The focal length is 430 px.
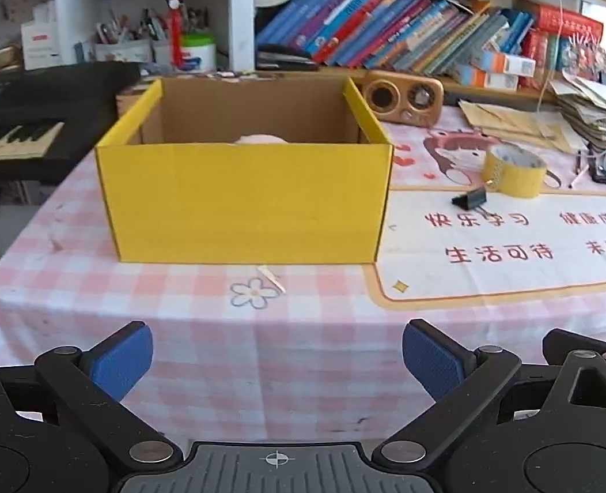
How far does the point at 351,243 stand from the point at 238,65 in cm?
54.2

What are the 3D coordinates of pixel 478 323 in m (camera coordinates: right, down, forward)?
(0.147, 0.065, 0.337)

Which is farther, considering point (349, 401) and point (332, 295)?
point (349, 401)

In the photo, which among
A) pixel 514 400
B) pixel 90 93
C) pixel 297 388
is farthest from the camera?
pixel 90 93

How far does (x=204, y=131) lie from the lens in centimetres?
51.1

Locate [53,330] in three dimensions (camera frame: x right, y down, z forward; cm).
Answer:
(-22.1, 7.8, 33.4)

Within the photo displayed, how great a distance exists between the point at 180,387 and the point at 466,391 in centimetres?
34.2

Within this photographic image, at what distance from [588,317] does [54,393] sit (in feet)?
1.40

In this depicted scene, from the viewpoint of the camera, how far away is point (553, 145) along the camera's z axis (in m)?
0.67

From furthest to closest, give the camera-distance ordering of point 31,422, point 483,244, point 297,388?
1. point 483,244
2. point 297,388
3. point 31,422

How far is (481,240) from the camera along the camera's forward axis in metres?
0.43

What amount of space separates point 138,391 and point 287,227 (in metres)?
0.22

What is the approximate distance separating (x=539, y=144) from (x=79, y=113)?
31.41 inches

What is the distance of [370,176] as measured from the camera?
333 mm

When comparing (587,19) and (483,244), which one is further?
(587,19)

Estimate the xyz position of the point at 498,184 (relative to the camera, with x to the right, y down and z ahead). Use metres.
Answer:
(0.255, -0.077, 0.516)

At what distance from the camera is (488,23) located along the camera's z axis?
78.8 centimetres

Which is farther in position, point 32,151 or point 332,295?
point 32,151

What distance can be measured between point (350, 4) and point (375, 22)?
64 millimetres

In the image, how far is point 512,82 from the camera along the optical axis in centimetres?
81.5

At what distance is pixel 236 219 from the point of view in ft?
1.15

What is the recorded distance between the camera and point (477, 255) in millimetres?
407

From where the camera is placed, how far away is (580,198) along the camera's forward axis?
20.66 inches
